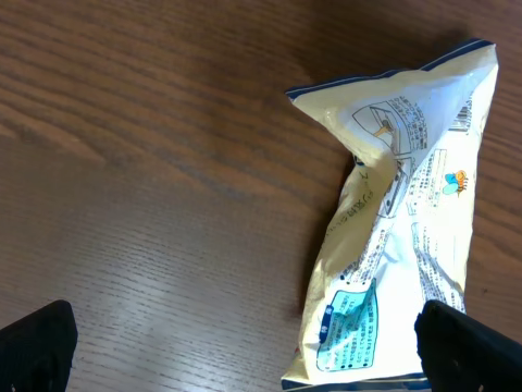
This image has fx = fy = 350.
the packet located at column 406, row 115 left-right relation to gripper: Right
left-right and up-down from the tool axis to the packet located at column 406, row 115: 0.08 metres right, then 0.03 metres up
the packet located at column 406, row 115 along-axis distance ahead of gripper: 0.10 metres
